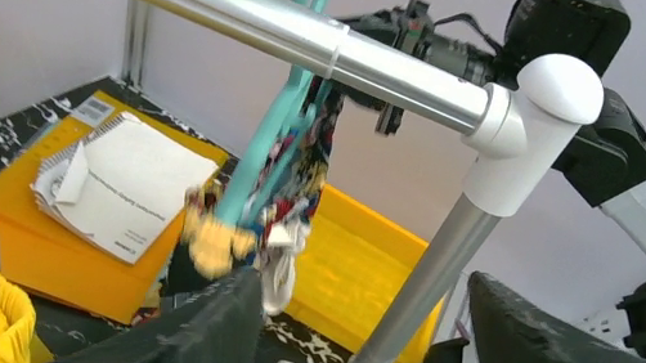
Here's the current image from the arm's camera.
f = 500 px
The booklet is at a depth of 29.7 inches.
The physical width of the booklet comes out to 6.8 inches.
